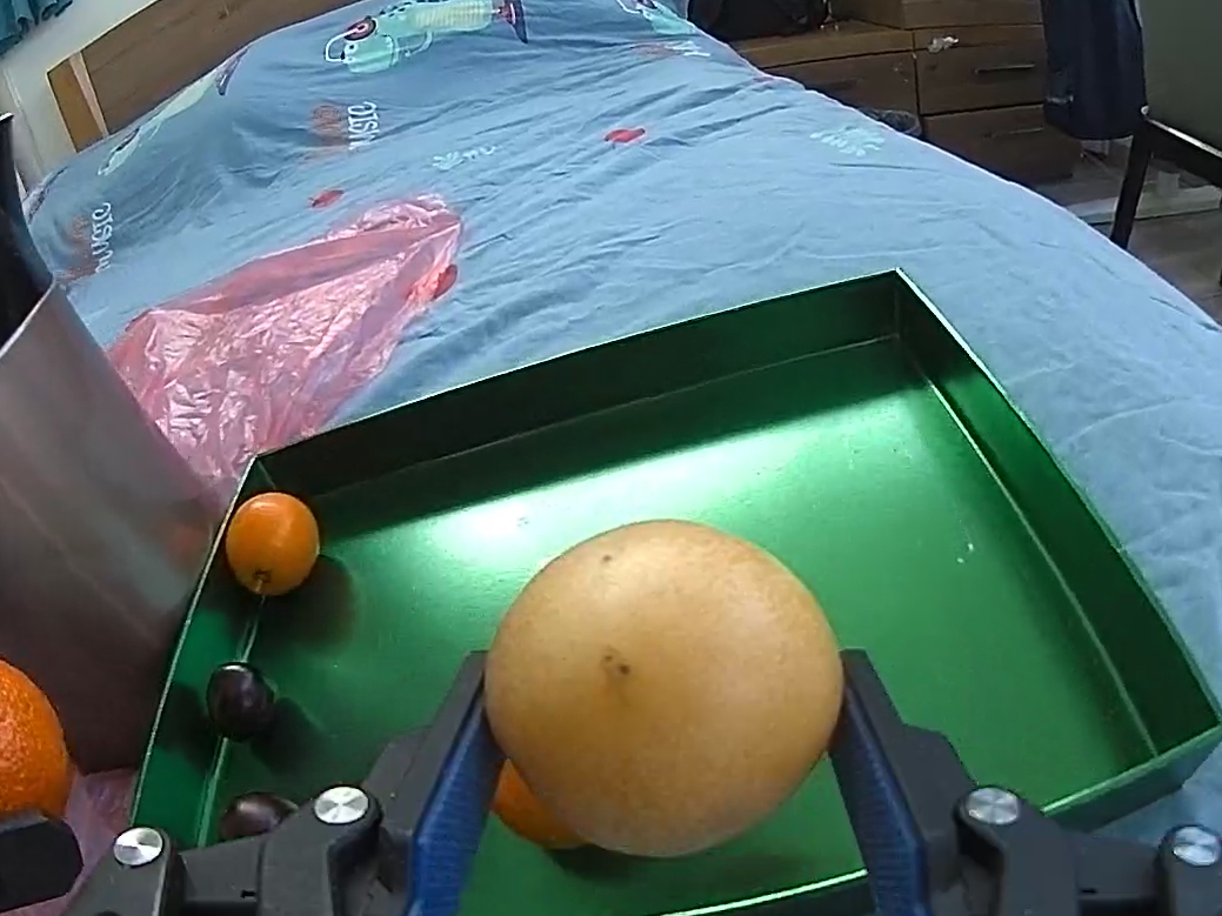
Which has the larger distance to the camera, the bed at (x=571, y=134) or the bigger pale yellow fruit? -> It would be the bed.
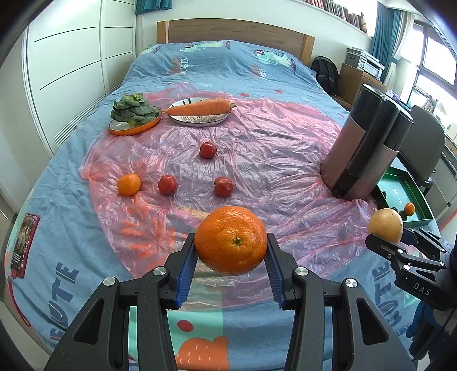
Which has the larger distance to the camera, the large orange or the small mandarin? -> It would be the small mandarin.
